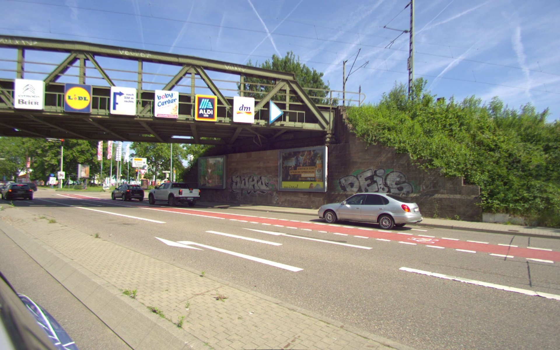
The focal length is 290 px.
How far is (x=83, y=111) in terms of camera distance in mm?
15484

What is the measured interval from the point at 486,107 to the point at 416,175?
1006 cm

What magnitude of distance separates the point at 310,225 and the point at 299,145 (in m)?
10.3

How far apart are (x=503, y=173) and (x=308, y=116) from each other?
11.1 m

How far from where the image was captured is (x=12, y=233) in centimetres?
790

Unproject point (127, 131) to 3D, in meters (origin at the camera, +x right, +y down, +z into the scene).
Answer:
(-10.91, -3.00, 21.38)

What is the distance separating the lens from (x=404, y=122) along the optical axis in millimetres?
17112

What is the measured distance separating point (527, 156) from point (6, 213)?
2696 centimetres

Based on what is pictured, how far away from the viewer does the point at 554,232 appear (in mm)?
10468

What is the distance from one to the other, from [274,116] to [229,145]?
849 cm

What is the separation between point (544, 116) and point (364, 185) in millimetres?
15655

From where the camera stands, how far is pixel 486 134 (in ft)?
54.0

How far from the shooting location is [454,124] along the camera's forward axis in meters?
17.3

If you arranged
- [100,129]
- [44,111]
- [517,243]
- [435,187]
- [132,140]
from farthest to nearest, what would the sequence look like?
1. [132,140]
2. [100,129]
3. [44,111]
4. [435,187]
5. [517,243]

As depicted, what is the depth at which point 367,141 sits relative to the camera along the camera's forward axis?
1639 cm

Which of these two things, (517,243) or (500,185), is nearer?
(517,243)

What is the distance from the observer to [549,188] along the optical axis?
12.6 metres

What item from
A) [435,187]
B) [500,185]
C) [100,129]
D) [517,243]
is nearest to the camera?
[517,243]

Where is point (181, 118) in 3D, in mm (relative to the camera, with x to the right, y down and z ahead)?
(-5468, -3167, 16964)

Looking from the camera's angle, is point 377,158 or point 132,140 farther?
point 132,140

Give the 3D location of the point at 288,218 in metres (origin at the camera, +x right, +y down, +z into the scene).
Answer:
(0.68, 2.29, 15.27)

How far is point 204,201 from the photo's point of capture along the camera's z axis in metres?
26.8
